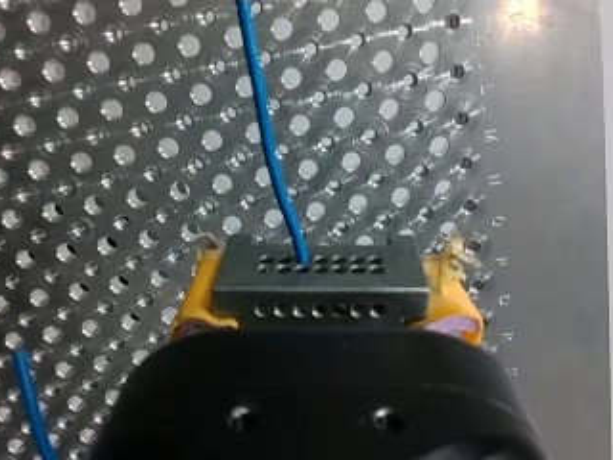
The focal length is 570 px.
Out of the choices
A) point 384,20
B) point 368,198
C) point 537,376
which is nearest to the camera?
point 384,20

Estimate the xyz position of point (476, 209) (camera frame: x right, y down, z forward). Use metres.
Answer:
(0.079, -0.009, 0.266)

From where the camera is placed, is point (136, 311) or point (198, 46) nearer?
point (198, 46)

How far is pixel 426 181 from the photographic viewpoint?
0.263 m

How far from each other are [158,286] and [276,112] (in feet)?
0.337

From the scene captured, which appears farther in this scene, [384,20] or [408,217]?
[408,217]

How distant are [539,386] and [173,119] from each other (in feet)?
0.733

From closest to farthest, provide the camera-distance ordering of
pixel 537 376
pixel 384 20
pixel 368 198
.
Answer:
pixel 384 20 → pixel 368 198 → pixel 537 376

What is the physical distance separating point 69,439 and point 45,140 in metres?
0.159

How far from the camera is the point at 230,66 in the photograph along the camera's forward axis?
250 mm

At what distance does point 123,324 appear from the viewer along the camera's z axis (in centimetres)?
28.8

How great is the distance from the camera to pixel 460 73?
24.9cm

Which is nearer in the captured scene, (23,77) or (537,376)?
(23,77)

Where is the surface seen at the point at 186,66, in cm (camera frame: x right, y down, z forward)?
(-5.2, -7.1, 25.1)

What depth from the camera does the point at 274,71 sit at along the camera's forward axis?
0.822ft

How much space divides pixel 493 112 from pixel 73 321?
0.223 metres

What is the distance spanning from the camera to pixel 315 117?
256mm

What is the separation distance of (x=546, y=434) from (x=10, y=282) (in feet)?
0.933

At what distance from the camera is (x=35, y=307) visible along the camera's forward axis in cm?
28.6

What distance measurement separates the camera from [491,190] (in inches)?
10.36

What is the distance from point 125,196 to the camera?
0.268m

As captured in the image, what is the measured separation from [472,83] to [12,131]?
0.672 feet

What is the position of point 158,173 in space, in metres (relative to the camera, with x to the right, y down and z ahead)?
(-0.068, -0.026, 0.266)
